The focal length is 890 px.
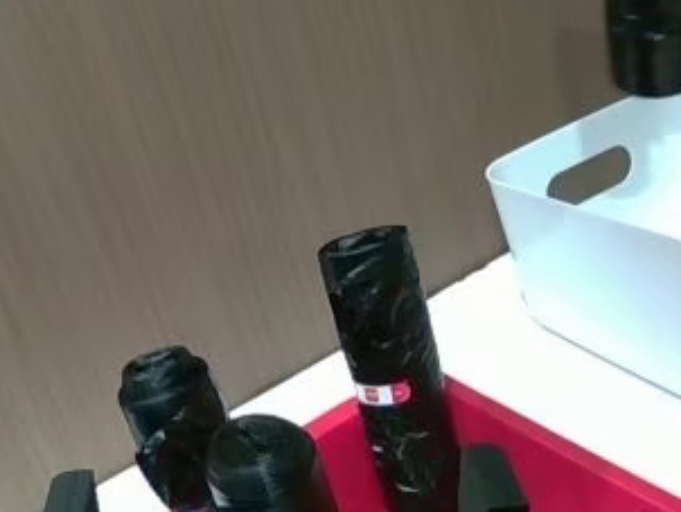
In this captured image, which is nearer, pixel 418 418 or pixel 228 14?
pixel 418 418

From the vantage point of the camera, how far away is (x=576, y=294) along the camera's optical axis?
0.575 metres

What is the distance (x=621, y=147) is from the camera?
73.8 centimetres

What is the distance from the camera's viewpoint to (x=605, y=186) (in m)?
0.766

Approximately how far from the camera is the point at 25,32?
0.499 m

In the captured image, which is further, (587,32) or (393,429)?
(587,32)

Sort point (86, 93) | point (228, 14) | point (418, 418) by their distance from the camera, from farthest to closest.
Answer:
point (228, 14) > point (86, 93) > point (418, 418)

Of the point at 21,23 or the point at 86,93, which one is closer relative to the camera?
the point at 21,23

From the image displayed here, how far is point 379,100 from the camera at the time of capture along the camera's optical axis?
2.119ft

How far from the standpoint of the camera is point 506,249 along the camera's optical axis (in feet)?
2.452

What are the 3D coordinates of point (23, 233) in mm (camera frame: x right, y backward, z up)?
(-194, -527, 14)

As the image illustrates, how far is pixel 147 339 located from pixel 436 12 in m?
0.314

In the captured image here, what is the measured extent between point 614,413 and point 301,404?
8.05 inches

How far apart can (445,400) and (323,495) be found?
162 mm

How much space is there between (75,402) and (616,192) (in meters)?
0.414

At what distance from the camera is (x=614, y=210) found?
67.8 cm

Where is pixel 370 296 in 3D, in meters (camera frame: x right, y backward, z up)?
(0.013, -0.424, -0.019)

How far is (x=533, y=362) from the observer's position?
610 millimetres

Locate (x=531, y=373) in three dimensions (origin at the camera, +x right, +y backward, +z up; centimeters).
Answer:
(12.2, -60.1, -7.5)

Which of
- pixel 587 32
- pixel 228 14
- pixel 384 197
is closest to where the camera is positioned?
pixel 228 14

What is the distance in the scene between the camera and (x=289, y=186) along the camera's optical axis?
24.48 inches

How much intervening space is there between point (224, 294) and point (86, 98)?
168mm

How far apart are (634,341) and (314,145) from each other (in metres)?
0.242
